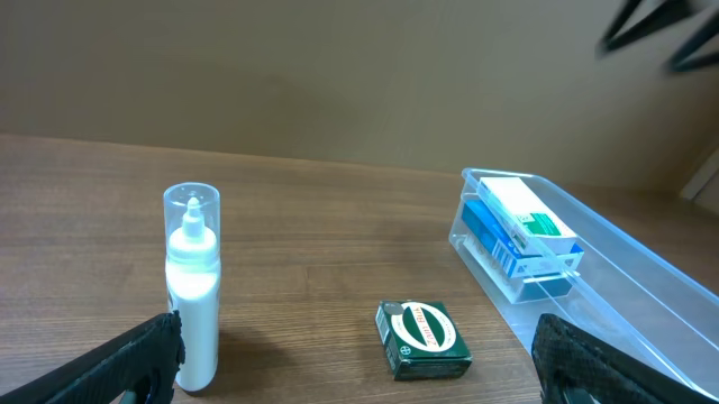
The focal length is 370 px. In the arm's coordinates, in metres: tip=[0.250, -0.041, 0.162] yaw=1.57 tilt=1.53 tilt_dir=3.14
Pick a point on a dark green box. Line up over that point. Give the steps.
Dark green box: at (425, 348)
Spot straight below the gripper: below the image
Offset right in the image ≈ 0.083 m
Offset up in the image ≈ 0.130 m
Image right, in the arm's axes = (cos(yaw), sin(yaw)) = (cos(1.57), sin(1.57)) = (0.001, 1.000)
Image up, in the arm's axes = (-sin(yaw), cos(yaw)) = (-1.000, 0.001)
Move = offset right × image right + offset up × image up = 0.083 × (0.001, 1.000) + 0.130 × (-1.000, 0.001) = (-0.130, 0.083) m
Goal = tip + move = (0.250, -0.041) + (-0.130, 0.083) = (0.120, 0.042) m
Distance to move = √((-0.130)² + 0.083²) = 0.154 m
Lined up to begin with (within 0.02 m)? 0.154 ≥ 0.02, so no
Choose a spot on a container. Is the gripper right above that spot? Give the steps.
Container: at (630, 299)
Spot straight below the gripper: below the image
Offset right in the image ≈ 0.309 m
Offset up in the image ≈ 0.212 m
Image right, in the arm's axes = (cos(yaw), sin(yaw)) = (cos(1.57), sin(1.57)) = (0.001, 1.000)
Image up, in the arm's axes = (-sin(yaw), cos(yaw)) = (-1.000, 0.001)
Move = offset right × image right + offset up × image up = 0.309 × (0.001, 1.000) + 0.212 × (-1.000, 0.001) = (-0.212, 0.309) m
Goal = tip + move = (0.250, -0.041) + (-0.212, 0.309) = (0.038, 0.268) m
Distance to move = √((-0.212)² + 0.309²) = 0.375 m
Lined up (within 0.02 m)? 0.375 ≥ 0.02, so no
